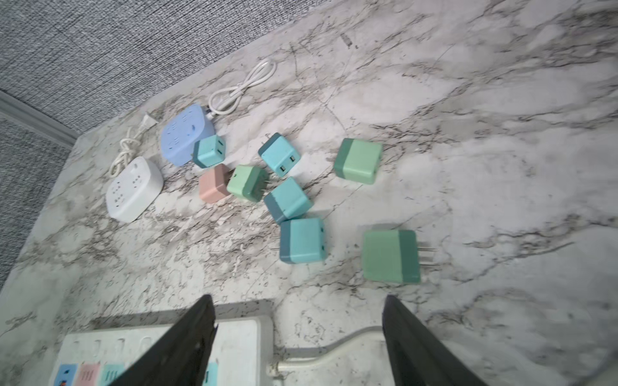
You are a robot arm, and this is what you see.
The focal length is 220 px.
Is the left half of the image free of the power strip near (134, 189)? No.
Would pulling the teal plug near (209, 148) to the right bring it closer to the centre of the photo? Yes.
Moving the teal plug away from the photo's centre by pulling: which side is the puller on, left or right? Left.
